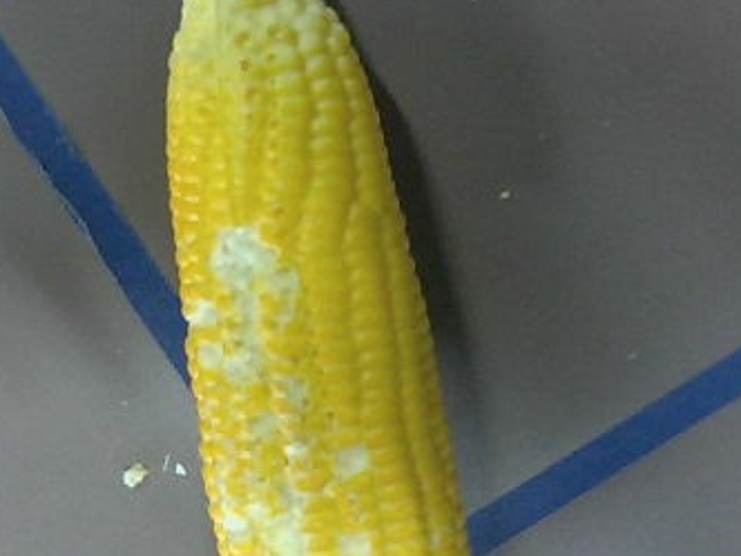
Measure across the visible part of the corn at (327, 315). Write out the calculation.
Real size ≈ 4.6 cm
Edges: (188, 340), (419, 299)
Apparent size = √((419 - 188)² + (340 - 299)²) = 235 px
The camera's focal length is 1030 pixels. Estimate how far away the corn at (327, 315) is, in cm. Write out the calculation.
Depth = focal length × real size / apparent size = 1030 × 4.6 / 235 = 20.2 cm
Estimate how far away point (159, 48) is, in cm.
22.9
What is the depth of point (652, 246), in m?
0.236
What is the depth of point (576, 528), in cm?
24.4
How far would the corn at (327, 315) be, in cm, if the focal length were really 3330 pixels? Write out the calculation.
Depth = focal length × real size / apparent size = 3330 × 4.6 / 235 = 65.2 cm
